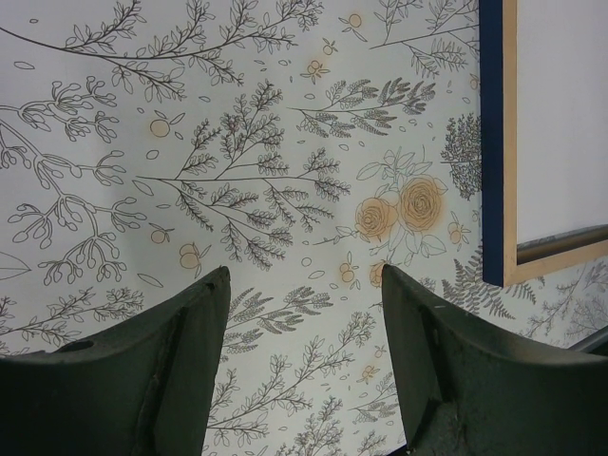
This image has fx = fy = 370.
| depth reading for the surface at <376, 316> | 25.7 cm. |
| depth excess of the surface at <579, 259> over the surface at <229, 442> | 10.6 cm. |
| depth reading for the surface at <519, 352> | 6.7 cm. |
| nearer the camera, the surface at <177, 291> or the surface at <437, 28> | The surface at <177, 291>. |
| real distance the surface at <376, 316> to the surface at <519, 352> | 19.4 cm. |
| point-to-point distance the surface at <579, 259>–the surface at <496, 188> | 12.4 cm. |
